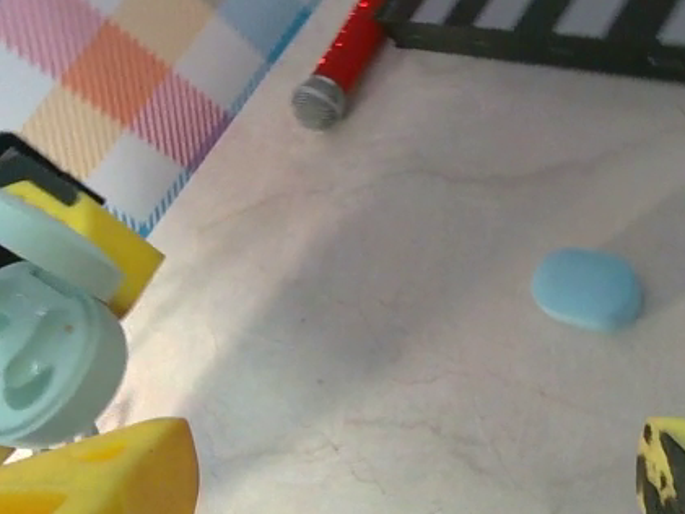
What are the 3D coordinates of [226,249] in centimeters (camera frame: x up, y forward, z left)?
(0.8, 63.7, 11.1)

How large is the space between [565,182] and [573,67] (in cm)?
9.6

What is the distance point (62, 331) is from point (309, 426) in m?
0.31

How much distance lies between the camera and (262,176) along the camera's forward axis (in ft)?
2.17

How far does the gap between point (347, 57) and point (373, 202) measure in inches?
6.50

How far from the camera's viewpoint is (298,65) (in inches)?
28.75

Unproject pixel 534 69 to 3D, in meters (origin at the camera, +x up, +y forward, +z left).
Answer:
(0.146, 0.475, -0.149)

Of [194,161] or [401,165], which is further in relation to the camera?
[194,161]

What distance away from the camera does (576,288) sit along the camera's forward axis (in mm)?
339

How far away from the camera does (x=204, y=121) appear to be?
0.81 metres

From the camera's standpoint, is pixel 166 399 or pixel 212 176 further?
pixel 212 176

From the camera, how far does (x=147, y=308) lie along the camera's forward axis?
683 mm

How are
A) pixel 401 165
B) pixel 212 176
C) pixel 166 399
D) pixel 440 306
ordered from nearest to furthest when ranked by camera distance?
1. pixel 440 306
2. pixel 401 165
3. pixel 166 399
4. pixel 212 176

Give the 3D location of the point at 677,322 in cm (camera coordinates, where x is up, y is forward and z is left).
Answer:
(-3.5, 31.9, -17.4)

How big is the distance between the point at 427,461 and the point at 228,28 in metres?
0.60

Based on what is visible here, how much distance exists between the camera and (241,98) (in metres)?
0.83

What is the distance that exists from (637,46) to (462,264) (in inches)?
7.04

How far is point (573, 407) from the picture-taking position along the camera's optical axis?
337 mm

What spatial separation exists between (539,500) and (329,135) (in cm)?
39.3

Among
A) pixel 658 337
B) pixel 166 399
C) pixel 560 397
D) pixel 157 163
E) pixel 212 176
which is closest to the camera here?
pixel 658 337

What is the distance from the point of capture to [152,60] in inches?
29.69

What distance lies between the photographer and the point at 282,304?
21.29 inches

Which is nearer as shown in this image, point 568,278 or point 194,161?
point 568,278
